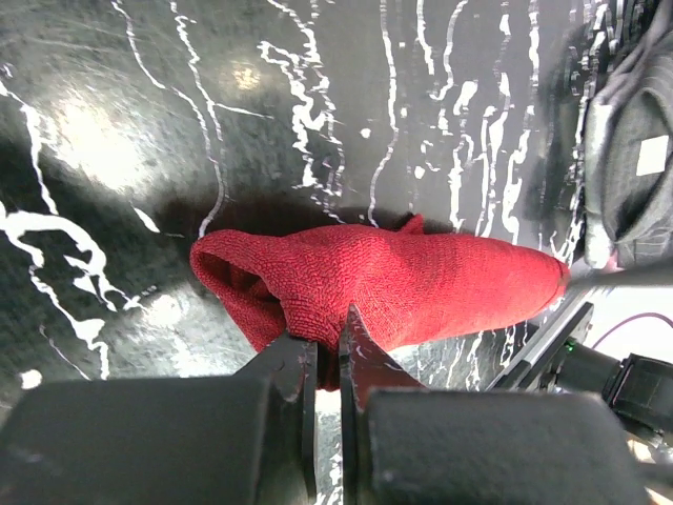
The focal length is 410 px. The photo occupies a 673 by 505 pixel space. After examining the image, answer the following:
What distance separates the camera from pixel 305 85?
158mm

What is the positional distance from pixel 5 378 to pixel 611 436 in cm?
15.0

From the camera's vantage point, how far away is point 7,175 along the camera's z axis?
0.347 ft

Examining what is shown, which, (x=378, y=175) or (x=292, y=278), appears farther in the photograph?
(x=378, y=175)

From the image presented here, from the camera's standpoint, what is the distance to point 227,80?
0.137 m

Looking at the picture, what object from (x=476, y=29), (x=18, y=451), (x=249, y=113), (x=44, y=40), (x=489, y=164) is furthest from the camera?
(x=489, y=164)

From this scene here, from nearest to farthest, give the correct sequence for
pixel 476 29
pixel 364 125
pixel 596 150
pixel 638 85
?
1. pixel 364 125
2. pixel 476 29
3. pixel 638 85
4. pixel 596 150

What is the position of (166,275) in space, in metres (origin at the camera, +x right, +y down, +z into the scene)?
(-0.060, 0.007, 0.144)

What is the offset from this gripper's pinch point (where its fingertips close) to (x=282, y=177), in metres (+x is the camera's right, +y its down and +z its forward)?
(-0.020, -0.051, 0.015)

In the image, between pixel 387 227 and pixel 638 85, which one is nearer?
pixel 387 227

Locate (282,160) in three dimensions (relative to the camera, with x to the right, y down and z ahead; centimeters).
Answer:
(-2.2, -3.8, 16.1)

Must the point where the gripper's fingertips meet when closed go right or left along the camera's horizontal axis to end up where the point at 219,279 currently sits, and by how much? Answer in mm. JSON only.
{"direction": "left", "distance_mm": 36}

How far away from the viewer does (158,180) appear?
0.432 feet

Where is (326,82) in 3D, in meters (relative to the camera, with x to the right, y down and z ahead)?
(-0.005, -0.070, 0.164)

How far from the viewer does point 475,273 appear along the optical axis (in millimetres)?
199

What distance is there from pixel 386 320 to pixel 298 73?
0.321 feet

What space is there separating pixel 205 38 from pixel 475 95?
16.5 centimetres

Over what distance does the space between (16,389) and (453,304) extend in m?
0.173

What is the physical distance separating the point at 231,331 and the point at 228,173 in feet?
0.215

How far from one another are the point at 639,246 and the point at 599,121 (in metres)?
0.164

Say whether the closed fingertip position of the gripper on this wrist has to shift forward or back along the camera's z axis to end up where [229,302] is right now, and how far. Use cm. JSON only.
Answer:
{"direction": "back", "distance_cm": 2.0}

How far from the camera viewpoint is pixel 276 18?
5.58 inches

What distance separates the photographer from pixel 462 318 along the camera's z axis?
19.9 centimetres

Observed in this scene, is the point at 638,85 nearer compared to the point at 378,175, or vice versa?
the point at 378,175

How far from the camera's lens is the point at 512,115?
27.2 cm

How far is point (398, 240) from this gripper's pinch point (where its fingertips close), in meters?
0.037

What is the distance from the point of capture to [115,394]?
3.3 cm
